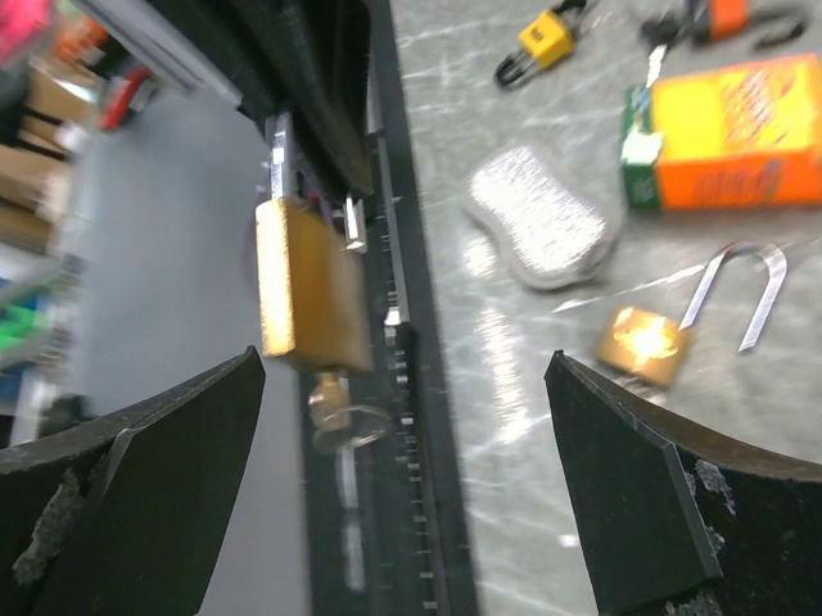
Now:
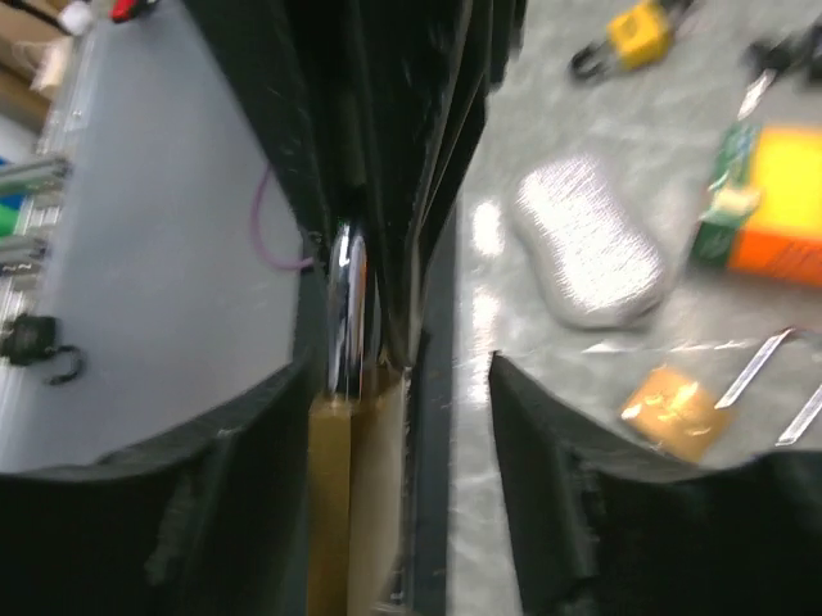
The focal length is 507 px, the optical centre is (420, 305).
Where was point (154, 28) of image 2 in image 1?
[143, 131]
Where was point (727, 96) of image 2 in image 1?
[633, 69]
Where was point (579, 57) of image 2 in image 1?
[502, 67]
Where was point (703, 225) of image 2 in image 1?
[624, 171]
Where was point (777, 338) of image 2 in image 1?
[718, 259]
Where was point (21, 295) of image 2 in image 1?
[54, 386]
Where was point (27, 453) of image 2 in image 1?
hidden
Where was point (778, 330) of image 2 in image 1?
[718, 252]
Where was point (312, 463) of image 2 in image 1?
moved
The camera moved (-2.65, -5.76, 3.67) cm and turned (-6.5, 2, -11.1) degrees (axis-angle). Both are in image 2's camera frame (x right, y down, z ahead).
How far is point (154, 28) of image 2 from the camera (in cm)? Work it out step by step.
Match in image 1: (143, 131)
Lens distortion: small
Corrected for the turn = (143, 131) rotated by (6.5, -2, 11.1) degrees = (151, 3)
Parallax in y = 3 − 28 = -25 px
Pixels from centre = 3 − 305 = -302 px
Depth = (focal length × move down − pixels from centre × move ahead) / parallax = (507 × (-5.76) − (-302) × 3.67) / (-25) = (-2920.32 − (-1108.34)) / (-25) = -1811.98 / (-25) = 72.5 cm
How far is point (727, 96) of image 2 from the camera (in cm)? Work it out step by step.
Match in image 1: (633, 69)
Lens distortion: small
Corrected for the turn = (633, 69) rotated by (6.5, -2, 11.1) degrees = (672, 47)
Parallax in x = 672 − 727 = -55 px
Pixels from centre = 672 − 420 = 252 px
Depth = (focal length × move right − pixels from centre × move ahead) / parallax = (507 × (-2.65) − 252 × 3.67) / (-55) = (-1343.55 − 924.84) / (-55) = -2268.39 / (-55) = 41.2 cm
